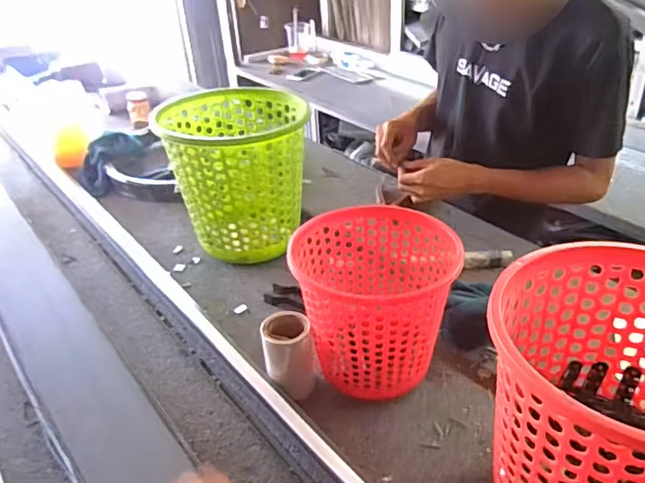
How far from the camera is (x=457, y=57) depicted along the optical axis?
3.603ft

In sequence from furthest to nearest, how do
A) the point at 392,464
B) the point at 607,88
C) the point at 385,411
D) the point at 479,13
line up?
1. the point at 479,13
2. the point at 607,88
3. the point at 385,411
4. the point at 392,464

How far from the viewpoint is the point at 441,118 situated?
1183 millimetres

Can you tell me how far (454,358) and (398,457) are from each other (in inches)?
7.43

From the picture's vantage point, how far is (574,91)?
3.067 ft

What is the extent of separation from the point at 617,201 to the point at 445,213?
68.2 cm

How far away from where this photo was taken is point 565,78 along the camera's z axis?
932 millimetres

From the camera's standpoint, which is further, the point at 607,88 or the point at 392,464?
the point at 607,88

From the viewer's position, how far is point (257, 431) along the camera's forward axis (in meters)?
0.67

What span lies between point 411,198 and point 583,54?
41.2 cm

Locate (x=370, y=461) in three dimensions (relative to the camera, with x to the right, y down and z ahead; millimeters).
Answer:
(57, 259, 608)

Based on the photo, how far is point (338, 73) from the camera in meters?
2.73

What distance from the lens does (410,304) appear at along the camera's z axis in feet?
1.95

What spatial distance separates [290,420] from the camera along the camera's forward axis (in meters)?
0.61

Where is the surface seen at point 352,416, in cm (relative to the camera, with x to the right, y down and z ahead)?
(4.0, 22.6, 67.3)

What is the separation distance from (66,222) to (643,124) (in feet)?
5.71

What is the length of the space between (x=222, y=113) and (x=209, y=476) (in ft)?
2.41

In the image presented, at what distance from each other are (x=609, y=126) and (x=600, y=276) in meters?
0.52

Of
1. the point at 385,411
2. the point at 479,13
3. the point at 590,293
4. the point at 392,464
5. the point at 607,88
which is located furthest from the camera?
the point at 479,13

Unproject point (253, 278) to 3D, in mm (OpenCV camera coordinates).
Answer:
(-122, 69, 977)

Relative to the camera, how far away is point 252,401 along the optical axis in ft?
2.32

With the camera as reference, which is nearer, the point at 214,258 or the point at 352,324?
the point at 352,324

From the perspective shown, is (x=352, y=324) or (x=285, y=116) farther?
(x=285, y=116)
